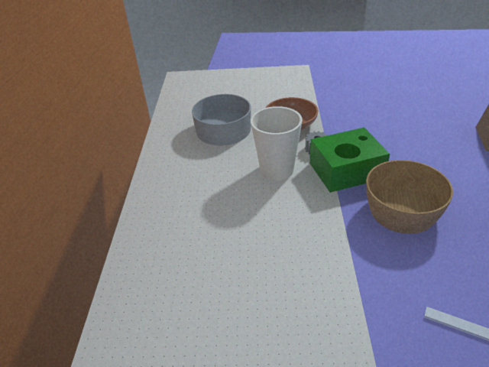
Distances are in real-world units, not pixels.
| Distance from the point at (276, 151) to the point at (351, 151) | 11.4 cm |
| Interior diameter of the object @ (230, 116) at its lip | 9.4 cm |
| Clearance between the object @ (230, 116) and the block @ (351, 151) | 12.2 cm |
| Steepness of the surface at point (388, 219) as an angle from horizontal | 76° |
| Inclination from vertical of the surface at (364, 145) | 90° |
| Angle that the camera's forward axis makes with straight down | 50° |
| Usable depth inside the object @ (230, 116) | 3.4 cm |
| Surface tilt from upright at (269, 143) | 7° |
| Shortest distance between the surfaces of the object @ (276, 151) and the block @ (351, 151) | 2.2 cm |
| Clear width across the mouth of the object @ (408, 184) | 9.9 cm |
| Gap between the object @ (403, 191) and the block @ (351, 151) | 1.4 cm |
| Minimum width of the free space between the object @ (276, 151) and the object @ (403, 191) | 10.5 cm |
